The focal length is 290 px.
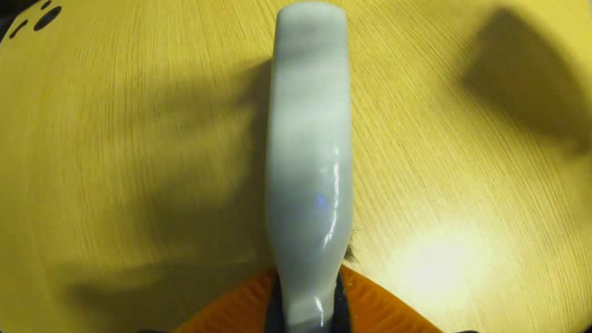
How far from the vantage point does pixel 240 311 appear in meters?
0.100

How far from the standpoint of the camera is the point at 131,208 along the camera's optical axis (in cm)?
15.6

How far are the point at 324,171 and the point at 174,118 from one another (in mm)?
113

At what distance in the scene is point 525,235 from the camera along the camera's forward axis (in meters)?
0.134

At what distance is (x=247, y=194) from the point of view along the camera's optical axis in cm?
15.4

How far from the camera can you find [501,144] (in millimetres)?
151

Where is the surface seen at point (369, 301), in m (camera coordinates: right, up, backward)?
(0.030, -0.065, -0.105)

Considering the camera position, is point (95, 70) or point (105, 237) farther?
point (95, 70)

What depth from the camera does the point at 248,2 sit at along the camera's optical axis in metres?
0.197

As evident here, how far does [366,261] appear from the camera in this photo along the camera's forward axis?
0.461 feet

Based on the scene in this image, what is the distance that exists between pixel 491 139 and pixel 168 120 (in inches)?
8.22

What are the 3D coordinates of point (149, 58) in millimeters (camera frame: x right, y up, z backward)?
(-114, 93, -187)

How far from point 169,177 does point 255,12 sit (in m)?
0.153

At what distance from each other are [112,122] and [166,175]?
2.72 inches

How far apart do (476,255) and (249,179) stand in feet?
0.458

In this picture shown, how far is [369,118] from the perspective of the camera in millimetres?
162

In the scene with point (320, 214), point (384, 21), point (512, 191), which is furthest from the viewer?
point (384, 21)

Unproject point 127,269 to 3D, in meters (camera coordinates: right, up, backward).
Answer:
(-0.103, -0.074, -0.145)

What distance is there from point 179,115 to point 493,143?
203mm

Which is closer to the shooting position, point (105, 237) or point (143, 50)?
point (105, 237)

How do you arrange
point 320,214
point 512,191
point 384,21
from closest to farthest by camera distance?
point 320,214 < point 512,191 < point 384,21

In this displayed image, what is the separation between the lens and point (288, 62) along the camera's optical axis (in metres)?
0.128

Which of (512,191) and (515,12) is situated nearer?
(512,191)
